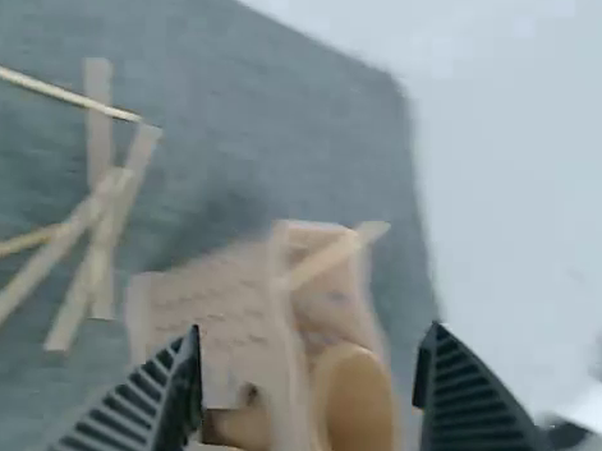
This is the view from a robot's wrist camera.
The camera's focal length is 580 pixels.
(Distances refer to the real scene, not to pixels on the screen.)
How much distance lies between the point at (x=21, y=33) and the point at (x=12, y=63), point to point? ~0.032 m
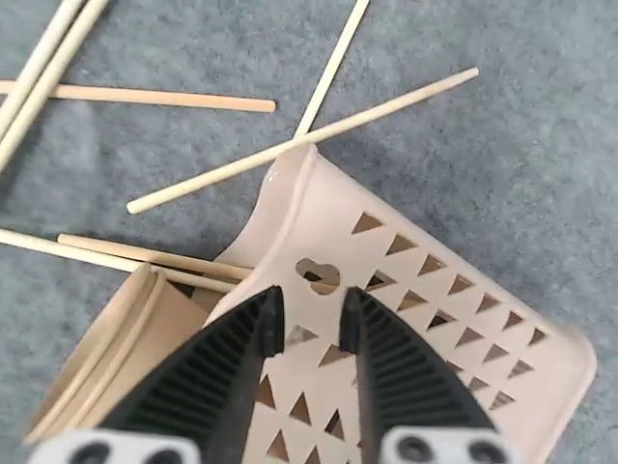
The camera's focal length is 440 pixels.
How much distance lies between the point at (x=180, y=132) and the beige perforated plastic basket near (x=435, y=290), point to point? ~0.135 m
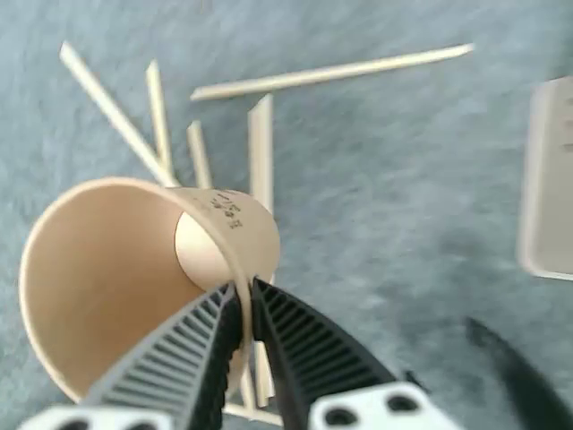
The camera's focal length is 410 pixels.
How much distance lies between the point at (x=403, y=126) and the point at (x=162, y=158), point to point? ~0.154 m
